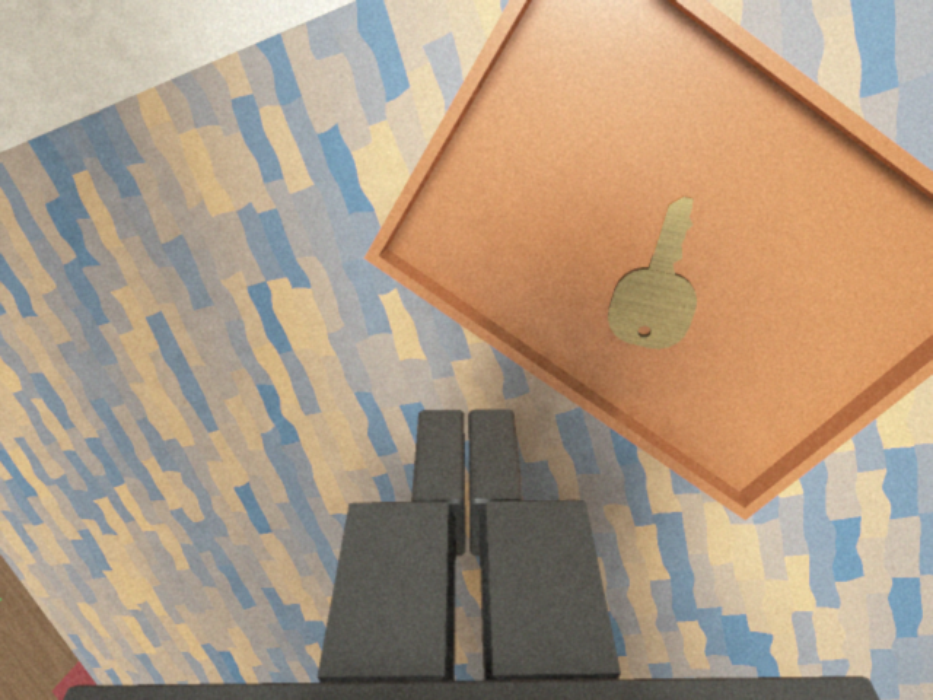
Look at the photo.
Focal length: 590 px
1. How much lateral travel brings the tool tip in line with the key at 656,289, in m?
0.057 to the right
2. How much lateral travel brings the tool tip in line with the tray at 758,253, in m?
0.083 to the right
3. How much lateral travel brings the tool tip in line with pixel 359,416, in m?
0.040 to the left
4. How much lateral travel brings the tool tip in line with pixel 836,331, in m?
0.108 to the right
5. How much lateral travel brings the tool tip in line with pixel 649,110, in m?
0.050 to the right
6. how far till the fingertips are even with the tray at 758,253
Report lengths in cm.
6.4
